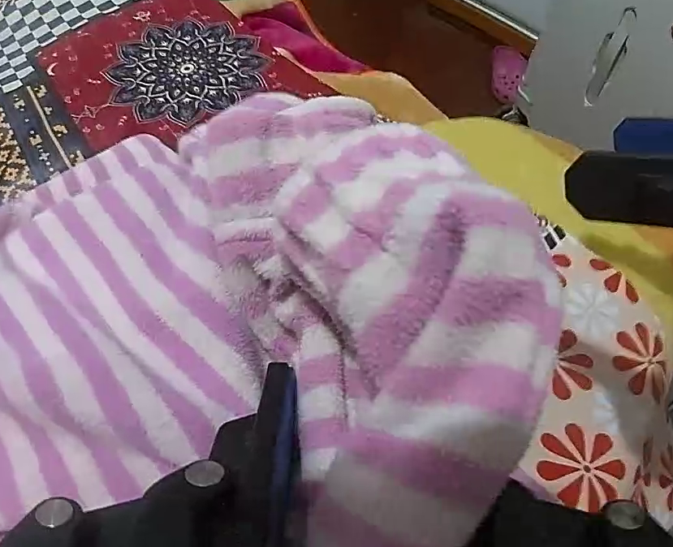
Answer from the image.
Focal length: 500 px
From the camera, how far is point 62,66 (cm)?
30.1
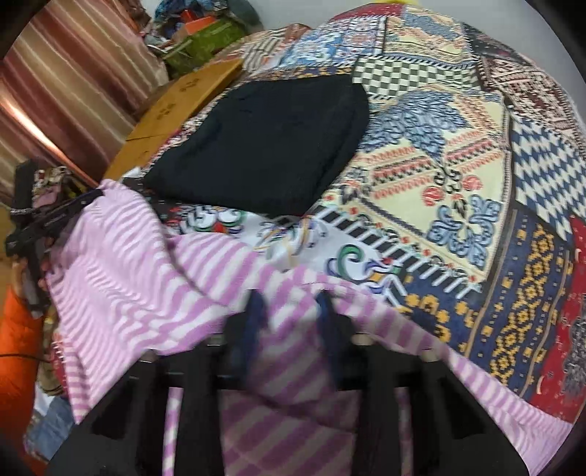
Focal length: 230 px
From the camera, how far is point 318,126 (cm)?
19.5
